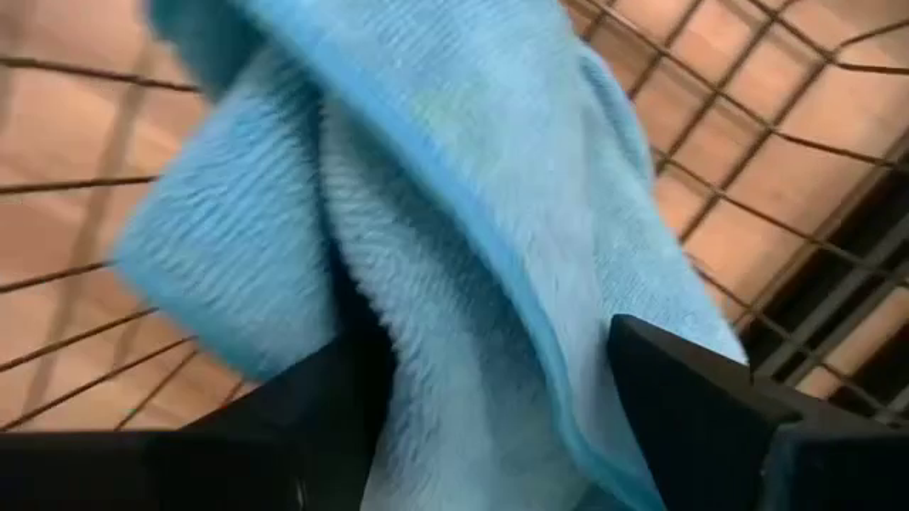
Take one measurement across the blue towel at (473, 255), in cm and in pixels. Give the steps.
Real size ≈ 12.4 cm
Opposite edges: (115, 255), (682, 255)
Apparent size = 682 − 115 = 567 px
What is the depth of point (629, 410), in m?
0.095
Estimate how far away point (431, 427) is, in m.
0.090
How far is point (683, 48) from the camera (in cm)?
16.1
